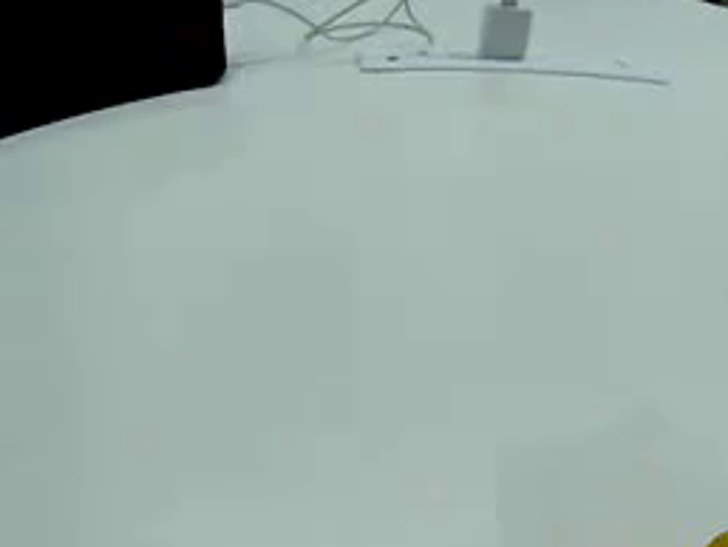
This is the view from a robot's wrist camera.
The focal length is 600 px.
Euclidean distance the surface at (514, 145) to the surface at (267, 514) = 283 mm.
the surface at (514, 145) distance to camera = 377 mm.
depth to the surface at (610, 148) = 382 mm.
sensor-to-surface at (273, 134) distance = 393 mm.
depth reading for the surface at (703, 511) = 167 mm.
camera-to-surface at (29, 228) distance = 325 mm.
